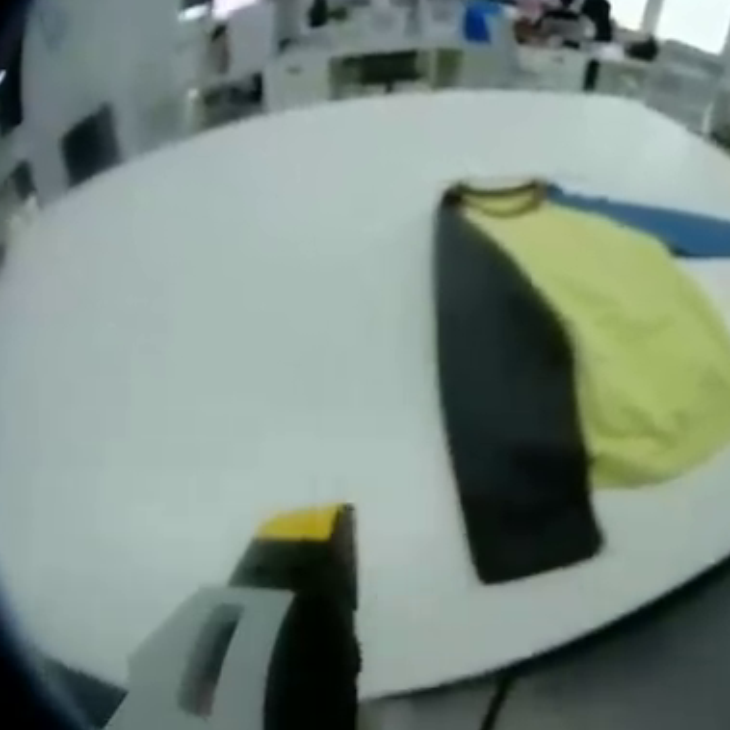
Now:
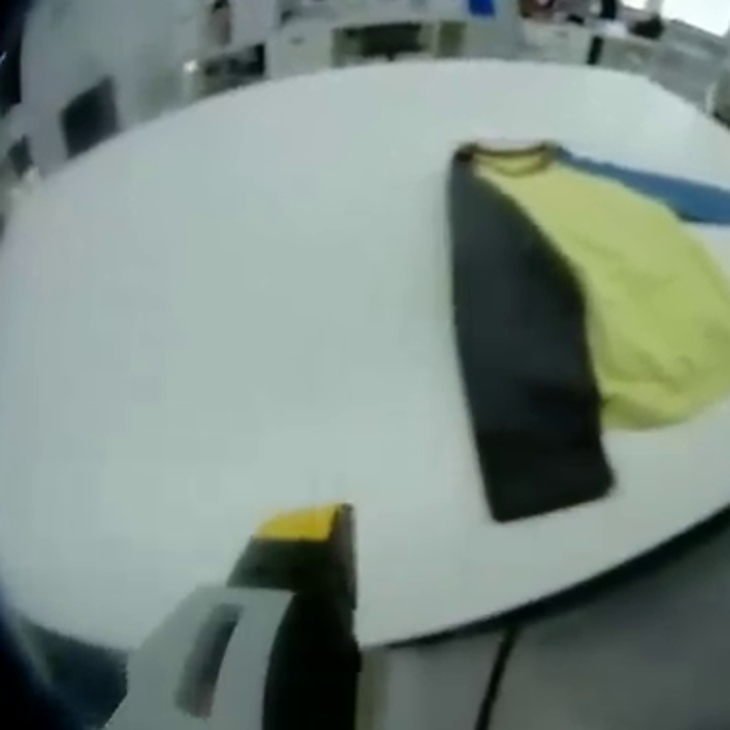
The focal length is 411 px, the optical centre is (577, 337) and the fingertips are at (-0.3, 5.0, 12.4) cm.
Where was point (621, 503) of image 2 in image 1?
[610, 562]
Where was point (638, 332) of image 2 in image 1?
[629, 384]
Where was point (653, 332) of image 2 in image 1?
[645, 383]
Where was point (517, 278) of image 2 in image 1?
[503, 326]
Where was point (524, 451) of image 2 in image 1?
[510, 513]
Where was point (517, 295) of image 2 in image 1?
[503, 344]
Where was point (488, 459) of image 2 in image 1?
[472, 523]
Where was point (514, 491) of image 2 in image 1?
[500, 554]
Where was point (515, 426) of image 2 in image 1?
[499, 490]
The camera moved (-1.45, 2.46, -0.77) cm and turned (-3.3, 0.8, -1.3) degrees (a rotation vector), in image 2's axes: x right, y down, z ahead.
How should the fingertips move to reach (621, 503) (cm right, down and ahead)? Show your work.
Match in image 1: (610, 562)
Lens distortion: too large to triangulate
Depth by eye: about 26.1 cm
Right of the camera: about 3.0 cm
Down from the camera: about 11.2 cm
From the fingertips = (right, down, depth) - fingertips = (3.0, 11.2, 26.1) - (-0.3, 5.0, 12.4) = (3.3, 6.2, 13.7) cm
Would closing now pinch that exact spot? no
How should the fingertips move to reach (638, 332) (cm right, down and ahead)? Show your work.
Match in image 1: (629, 384)
Lens distortion: small
Without the rotation = (629, 384) rotated by (3.3, -0.8, 1.3) degrees = (622, 361)
Shift in y = 361 - 332 = 29 px
Pixels from centre = 361 - 337 = 24 px
Depth = (focal length * move down - pixels from centre * move ahead) / shift = (411 * 2.46 - 24 * (-0.77)) / 29 = (1011.06 - (-18.48)) / 29 = 1029.54 / 29 = 35.5 cm
Right of the camera = (x - centre x) * depth / focal length = (638 - 577) * 35.5 / 411 = 5.3 cm
Down from the camera = (y - centre y) * depth / focal length = (332 - 337) * 35.5 / 411 = -0.4 cm
From the fingertips = (right, down, depth) - fingertips = (5.3, -0.4, 35.5) - (-0.3, 5.0, 12.4) = (5.6, -5.4, 23.1) cm
Would closing now pinch that exact spot? no
